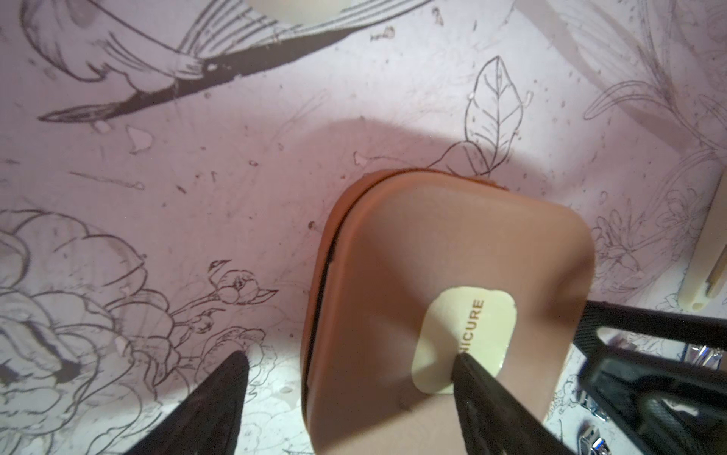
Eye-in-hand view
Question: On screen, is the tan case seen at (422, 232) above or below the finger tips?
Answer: Above

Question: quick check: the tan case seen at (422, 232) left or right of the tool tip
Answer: Right

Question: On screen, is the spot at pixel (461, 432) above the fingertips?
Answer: No

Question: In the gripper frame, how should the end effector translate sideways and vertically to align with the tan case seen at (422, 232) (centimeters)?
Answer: Right: 2.2 centimeters; up: 5.0 centimeters

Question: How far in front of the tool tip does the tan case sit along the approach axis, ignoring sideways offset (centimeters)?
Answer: 0.7 centimeters

